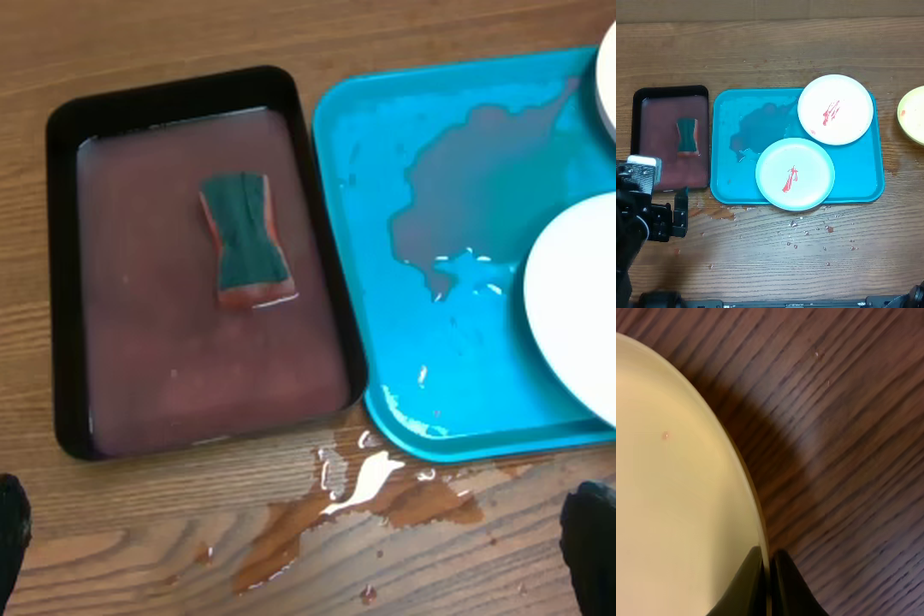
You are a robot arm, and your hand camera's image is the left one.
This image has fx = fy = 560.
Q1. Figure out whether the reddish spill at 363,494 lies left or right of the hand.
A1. right

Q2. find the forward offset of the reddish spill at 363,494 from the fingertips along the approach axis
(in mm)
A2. approx. 184 mm

